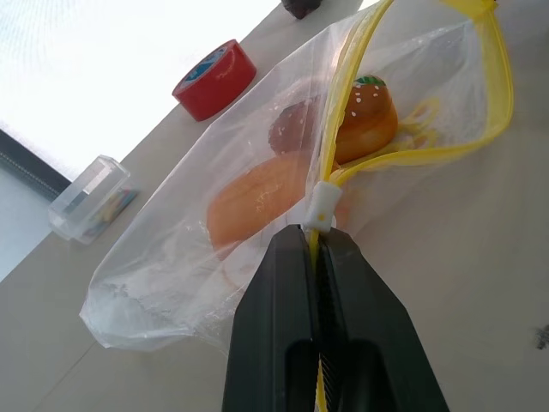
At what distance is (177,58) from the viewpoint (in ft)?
2.758

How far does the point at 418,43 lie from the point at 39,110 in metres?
0.787

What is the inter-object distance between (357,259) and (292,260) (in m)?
0.014

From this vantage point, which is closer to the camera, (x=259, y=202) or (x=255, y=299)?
(x=255, y=299)

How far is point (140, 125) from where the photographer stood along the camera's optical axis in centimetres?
84.6

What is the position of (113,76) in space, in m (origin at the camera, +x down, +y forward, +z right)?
(-0.307, 0.774, -0.372)

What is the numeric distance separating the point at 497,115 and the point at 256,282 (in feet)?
0.493

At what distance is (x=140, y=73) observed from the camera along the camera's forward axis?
2.644 ft

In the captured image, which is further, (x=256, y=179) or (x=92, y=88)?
(x=92, y=88)

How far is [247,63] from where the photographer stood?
487 mm

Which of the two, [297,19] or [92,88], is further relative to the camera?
[92,88]

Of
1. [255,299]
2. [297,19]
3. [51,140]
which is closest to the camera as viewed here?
[255,299]

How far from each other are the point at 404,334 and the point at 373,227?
0.106 meters

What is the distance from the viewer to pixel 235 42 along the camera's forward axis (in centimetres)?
47.7

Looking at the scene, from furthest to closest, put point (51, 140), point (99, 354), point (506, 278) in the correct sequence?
point (51, 140) > point (99, 354) > point (506, 278)

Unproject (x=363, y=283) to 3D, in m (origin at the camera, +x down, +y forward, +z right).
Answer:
(0.015, 0.069, 0.018)

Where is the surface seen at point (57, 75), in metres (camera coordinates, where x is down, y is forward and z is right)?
(-0.290, 0.718, -0.468)

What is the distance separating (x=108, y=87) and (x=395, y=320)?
876 mm

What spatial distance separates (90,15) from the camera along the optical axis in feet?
2.330

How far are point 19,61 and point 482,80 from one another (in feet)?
2.745

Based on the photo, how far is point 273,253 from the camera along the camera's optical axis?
7.7 centimetres

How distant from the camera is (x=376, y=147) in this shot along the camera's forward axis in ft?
0.638

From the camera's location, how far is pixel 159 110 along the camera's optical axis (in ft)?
2.811
